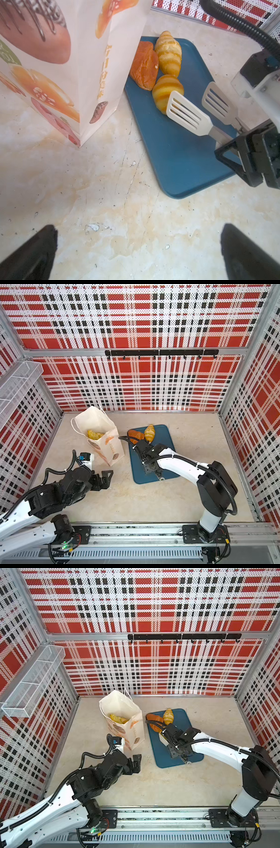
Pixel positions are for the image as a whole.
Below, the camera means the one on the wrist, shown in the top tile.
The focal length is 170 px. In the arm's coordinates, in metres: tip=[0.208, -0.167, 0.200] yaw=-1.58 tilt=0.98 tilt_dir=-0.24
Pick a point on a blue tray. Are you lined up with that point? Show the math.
Blue tray: at (181, 156)
Spot straight below the gripper: (96, 233)
Gap right in the image: about 0.158 m
Gap up in the image: about 0.130 m
Image right, in the arm's axes = (cos(yaw), sin(yaw)) = (cos(-1.58), sin(-1.58)) = (-0.009, -1.000)
Image up, in the arm's axes = (-sin(yaw), cos(yaw)) = (1.000, -0.009)
Move = gap right * image right + gap up * image up = 0.158 * (-0.009, -1.000) + 0.130 * (1.000, -0.009) = (0.129, -0.159) m
New position = tip + move = (0.208, -0.167) + (0.129, -0.159) = (0.337, -0.326) m
Distance to move = sqrt(0.129^2 + (-0.159)^2) = 0.205 m
Lined up (within 0.02 m)? 0.205 >= 0.02, so no
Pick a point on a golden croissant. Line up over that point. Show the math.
Golden croissant: at (168, 54)
Spot straight below the gripper: (96, 233)
Gap right in the image: about 0.124 m
Gap up in the image: about 0.350 m
Image right, in the arm's axes = (cos(yaw), sin(yaw)) = (cos(-1.58), sin(-1.58)) = (-0.009, -1.000)
Image up, in the arm's axes = (-sin(yaw), cos(yaw)) = (1.000, -0.009)
Move = gap right * image right + gap up * image up = 0.124 * (-0.009, -1.000) + 0.350 * (1.000, -0.009) = (0.349, -0.127) m
New position = tip + move = (0.208, -0.167) + (0.349, -0.127) = (0.557, -0.294) m
Distance to move = sqrt(0.349^2 + (-0.127)^2) = 0.371 m
Lined up before the move (within 0.02 m)? 0.371 >= 0.02, so no
